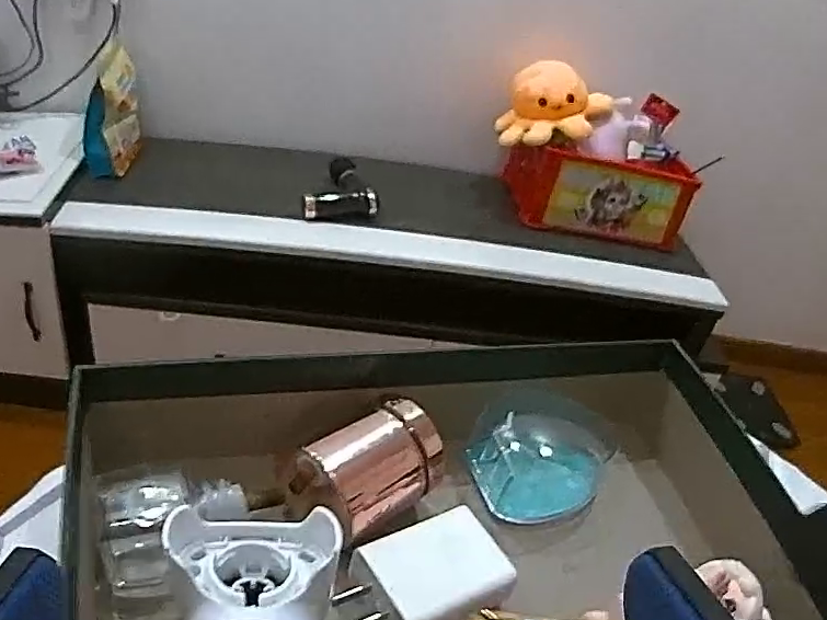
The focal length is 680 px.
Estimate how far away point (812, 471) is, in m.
1.354
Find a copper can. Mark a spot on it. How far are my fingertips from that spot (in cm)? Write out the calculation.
Where the fingertips would meet: at (337, 534), depth ≈ 13.1 cm
Copper can: at (369, 470), depth ≈ 24.4 cm
Ahead = object depth − fingertip depth = 24.4 − 13.1 = 11.3 cm
Right of the fingertips ≈ 1.2 cm
Down from the fingertips ≈ 0.6 cm
Total distance = √(ahead² + right² + down²) = √(11.3² + 1.2² + 0.6²) = 11.4 cm
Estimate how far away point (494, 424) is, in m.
0.286
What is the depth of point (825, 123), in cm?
120.5
